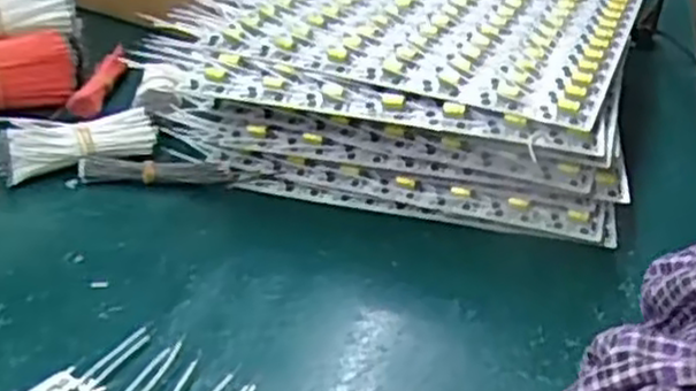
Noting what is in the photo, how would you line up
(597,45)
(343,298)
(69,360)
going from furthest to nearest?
(597,45)
(343,298)
(69,360)

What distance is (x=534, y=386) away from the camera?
1.256 feet

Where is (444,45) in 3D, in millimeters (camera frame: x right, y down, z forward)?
(61, -93, 524)

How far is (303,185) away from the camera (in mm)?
524

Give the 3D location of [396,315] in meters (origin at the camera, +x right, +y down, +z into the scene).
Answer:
(0.025, 0.060, 0.427)

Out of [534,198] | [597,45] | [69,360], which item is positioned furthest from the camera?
[597,45]

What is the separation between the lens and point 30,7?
0.610 m

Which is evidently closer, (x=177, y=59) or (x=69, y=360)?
(x=69, y=360)

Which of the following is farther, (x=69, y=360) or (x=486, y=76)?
(x=486, y=76)

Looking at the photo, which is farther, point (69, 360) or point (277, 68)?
point (277, 68)

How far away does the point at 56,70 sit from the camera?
0.605m

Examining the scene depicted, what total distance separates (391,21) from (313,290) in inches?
8.16

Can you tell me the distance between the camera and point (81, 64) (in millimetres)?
637

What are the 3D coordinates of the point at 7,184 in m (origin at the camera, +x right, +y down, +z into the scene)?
(-0.201, -0.006, 0.528)

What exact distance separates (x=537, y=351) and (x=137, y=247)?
22.1 cm

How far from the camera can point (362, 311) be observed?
1.415ft

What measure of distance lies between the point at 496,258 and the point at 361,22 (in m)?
0.186

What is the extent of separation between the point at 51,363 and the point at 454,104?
0.792 ft

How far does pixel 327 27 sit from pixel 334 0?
4.5cm

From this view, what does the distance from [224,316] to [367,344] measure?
2.84 inches

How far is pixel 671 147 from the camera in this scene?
0.725m

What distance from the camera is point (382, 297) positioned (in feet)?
1.449

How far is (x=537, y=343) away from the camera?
411 millimetres
